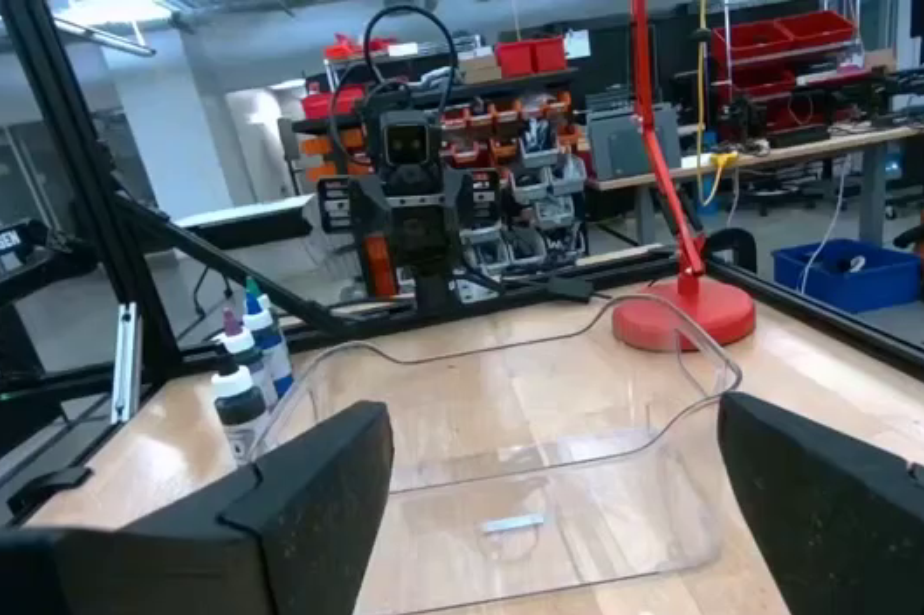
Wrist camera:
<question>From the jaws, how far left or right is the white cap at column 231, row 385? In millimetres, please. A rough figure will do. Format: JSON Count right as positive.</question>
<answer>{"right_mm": -220}</answer>
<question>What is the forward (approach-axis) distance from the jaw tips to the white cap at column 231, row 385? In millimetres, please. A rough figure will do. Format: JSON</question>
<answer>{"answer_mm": 289}</answer>
